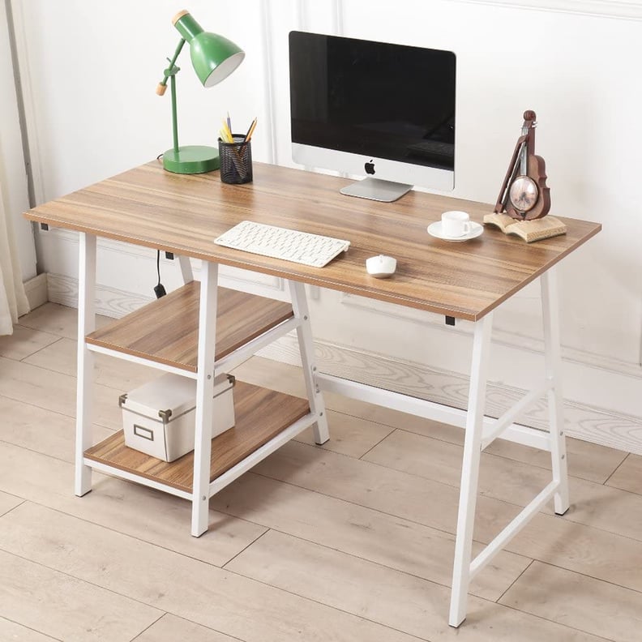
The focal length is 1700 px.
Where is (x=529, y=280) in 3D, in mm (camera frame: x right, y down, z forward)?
(434, -83, 3540)

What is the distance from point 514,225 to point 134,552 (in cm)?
123

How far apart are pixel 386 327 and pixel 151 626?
1.70 m

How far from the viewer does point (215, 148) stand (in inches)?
187

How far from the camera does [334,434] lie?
4968 mm

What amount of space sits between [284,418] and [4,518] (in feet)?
2.63

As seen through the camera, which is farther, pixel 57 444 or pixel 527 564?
pixel 57 444

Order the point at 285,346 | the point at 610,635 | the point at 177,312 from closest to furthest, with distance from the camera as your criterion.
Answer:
the point at 610,635 → the point at 177,312 → the point at 285,346

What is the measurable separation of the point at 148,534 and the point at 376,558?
1.94ft

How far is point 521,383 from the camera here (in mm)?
4912

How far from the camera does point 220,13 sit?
5.17m

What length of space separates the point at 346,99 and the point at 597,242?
2.68ft

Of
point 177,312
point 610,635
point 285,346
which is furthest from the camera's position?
point 285,346

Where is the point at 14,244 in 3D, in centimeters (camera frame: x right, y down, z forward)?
(-108, -27, 601)

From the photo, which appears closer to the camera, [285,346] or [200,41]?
[200,41]

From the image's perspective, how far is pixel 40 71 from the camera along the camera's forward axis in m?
5.90

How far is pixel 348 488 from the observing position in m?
4.55

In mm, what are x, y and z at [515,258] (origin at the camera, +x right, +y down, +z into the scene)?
(420, -134, 3673)

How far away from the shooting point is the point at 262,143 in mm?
5269

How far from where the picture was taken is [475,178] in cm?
468

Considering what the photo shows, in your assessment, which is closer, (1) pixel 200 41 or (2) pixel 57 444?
(1) pixel 200 41

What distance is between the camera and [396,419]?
5.08 m

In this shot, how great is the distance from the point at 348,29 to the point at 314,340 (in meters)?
1.10
